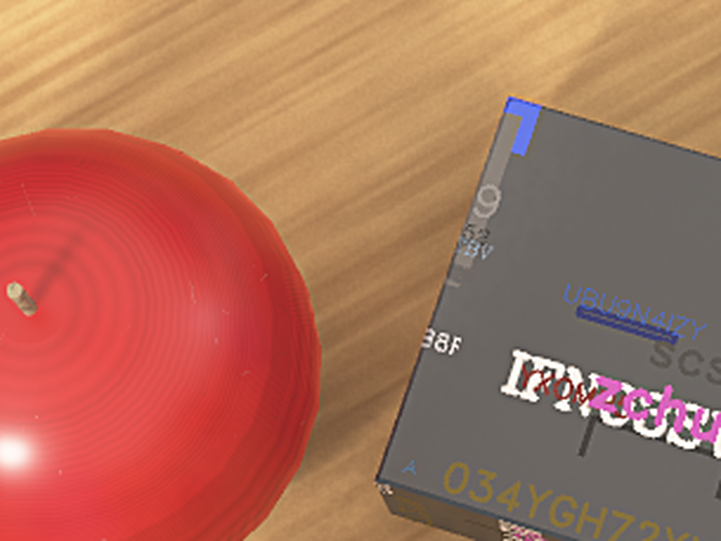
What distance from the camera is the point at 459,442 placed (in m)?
0.442

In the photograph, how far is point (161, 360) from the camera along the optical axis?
40.9 centimetres

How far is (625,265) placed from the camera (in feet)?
1.471

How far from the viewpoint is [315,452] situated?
477mm

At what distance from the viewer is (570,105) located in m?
0.492

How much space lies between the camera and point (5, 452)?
0.408 metres

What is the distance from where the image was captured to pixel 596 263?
449 mm

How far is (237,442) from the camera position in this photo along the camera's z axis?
418mm

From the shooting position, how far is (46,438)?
1.335 feet
